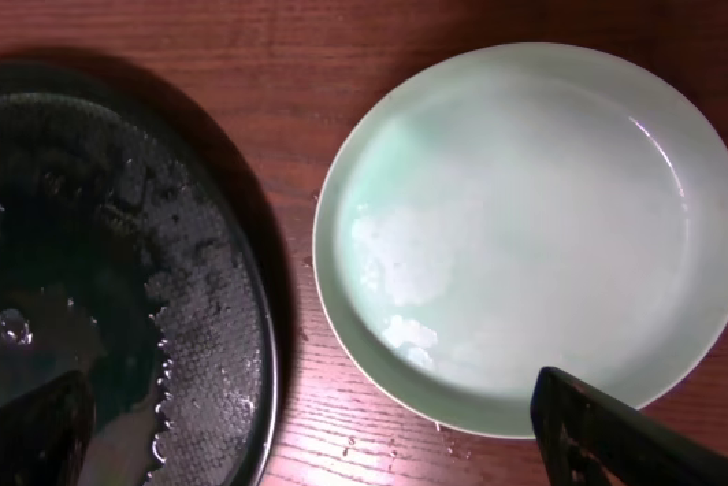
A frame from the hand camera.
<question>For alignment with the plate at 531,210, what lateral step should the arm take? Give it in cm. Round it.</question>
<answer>11 cm to the right</answer>
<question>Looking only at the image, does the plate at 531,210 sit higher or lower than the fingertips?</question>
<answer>higher</answer>
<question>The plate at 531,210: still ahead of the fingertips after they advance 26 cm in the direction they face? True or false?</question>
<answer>false</answer>
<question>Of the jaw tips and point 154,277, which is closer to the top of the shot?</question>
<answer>point 154,277</answer>
